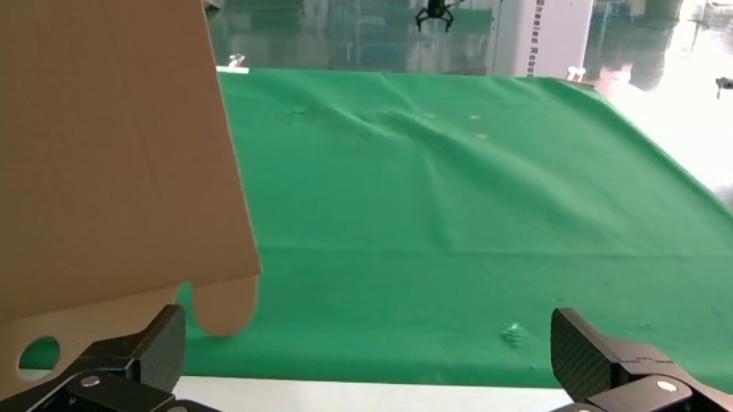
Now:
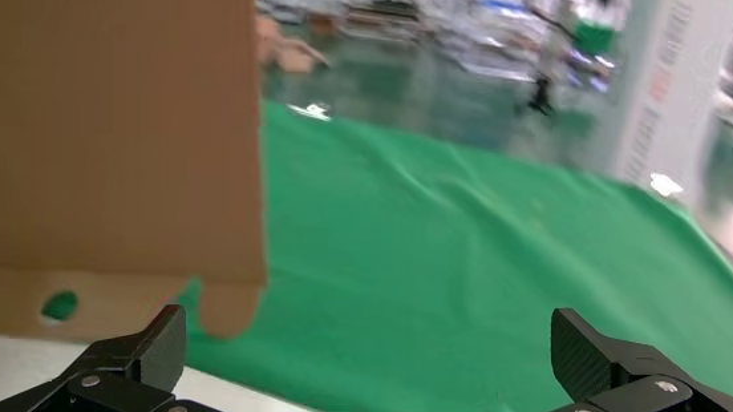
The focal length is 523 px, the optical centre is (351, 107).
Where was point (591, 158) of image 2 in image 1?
[492, 54]
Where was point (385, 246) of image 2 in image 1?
[352, 194]
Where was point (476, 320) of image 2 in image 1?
[459, 247]
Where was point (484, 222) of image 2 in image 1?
[433, 146]
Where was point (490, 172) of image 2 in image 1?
[423, 93]
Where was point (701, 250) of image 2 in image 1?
[623, 128]
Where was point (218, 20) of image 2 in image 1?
[158, 10]
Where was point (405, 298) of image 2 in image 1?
[389, 243]
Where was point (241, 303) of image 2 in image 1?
[239, 299]
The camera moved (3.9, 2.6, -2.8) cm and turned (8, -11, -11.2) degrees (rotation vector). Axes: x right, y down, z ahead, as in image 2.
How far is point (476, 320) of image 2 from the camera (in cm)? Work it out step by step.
Match in image 1: (459, 247)
Lens distortion: small
With the camera's turn undone = (459, 247) rotated by (-8, 11, 11.2) degrees = (537, 371)
Shift in x = 537 - 476 = 61 px
Pixels from centre = 537 - 351 = 186 px
Depth = (focal length * move right - pixels from centre * move ahead) / shift = (523 * 3.9 - 186 * (-2.8)) / 61 = (2039.7 - (-520.8)) / 61 = 2560.5 / 61 = 42.0 cm
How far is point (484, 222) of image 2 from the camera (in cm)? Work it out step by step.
Match in image 1: (433, 146)
Lens distortion: small
With the camera's turn undone = (433, 146) rotated by (-8, 11, 11.2) degrees = (526, 251)
Shift in x = 526 - 484 = 42 px
Pixels from centre = 526 - 351 = 175 px
Depth = (focal length * move right - pixels from centre * move ahead) / shift = (523 * 3.9 - 175 * (-2.8)) / 42 = (2039.7 - (-490)) / 42 = 2529.7 / 42 = 60.2 cm
